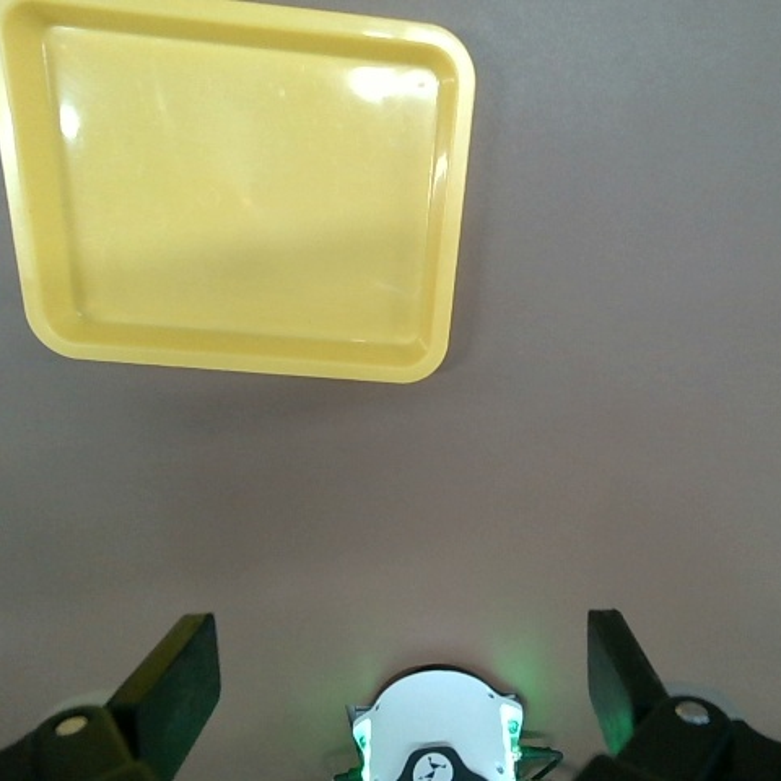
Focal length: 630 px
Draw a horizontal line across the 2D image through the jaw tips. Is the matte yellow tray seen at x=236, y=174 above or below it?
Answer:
above
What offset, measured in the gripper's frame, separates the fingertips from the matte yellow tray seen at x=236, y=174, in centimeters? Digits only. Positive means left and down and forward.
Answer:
+14.7, -19.0, +34.8
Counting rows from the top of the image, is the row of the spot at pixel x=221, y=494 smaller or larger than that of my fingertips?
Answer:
smaller
